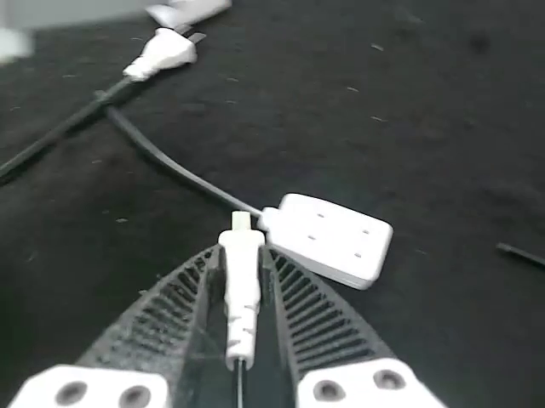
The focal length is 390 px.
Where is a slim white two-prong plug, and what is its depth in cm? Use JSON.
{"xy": [163, 53], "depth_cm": 23.0}
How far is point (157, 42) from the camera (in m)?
0.230
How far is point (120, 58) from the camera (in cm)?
23.5
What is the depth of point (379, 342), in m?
0.085
